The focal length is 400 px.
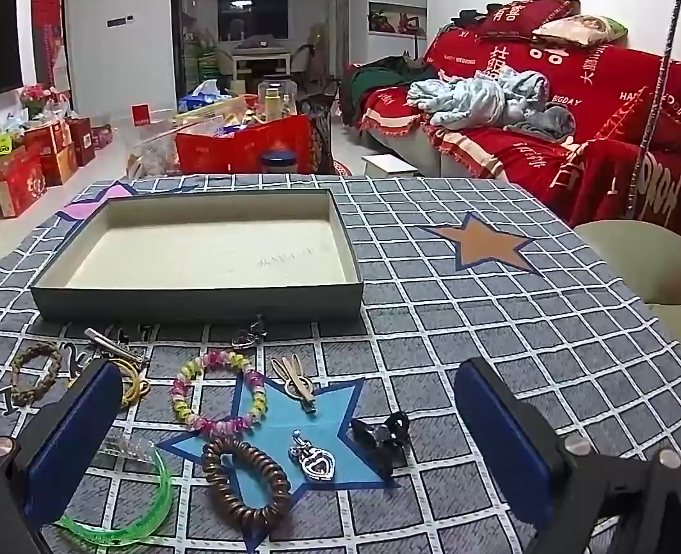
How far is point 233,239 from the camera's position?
423 millimetres

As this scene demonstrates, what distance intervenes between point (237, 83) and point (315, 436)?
5537 mm

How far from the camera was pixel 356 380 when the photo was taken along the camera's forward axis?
26.9 cm

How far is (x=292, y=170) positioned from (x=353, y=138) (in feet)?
7.83

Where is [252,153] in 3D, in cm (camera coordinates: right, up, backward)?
(-20.9, 29.8, -90.1)

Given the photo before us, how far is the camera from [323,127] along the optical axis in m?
1.13

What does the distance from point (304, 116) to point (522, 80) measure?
1.33 meters

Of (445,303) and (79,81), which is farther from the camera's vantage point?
(79,81)

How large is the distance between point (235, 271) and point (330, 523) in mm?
253

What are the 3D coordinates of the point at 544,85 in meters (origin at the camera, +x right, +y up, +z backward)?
(1.033, 0.897, -1.577)

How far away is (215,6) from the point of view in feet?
15.10

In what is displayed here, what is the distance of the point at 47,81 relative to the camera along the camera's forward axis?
2488mm

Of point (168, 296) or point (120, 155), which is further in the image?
point (120, 155)

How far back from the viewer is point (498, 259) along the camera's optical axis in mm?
426

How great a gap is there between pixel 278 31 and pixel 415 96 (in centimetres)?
440.4

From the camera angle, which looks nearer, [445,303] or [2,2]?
[445,303]

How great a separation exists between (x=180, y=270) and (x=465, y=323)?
0.27 meters

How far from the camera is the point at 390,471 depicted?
0.21m

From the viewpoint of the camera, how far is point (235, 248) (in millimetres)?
407

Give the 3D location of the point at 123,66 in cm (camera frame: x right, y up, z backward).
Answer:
(-260.6, 258.8, -380.8)

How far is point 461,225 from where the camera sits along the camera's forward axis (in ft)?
1.63

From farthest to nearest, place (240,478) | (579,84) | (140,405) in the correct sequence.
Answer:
1. (579,84)
2. (140,405)
3. (240,478)

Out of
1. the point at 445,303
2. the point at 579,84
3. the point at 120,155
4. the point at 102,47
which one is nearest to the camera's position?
the point at 445,303
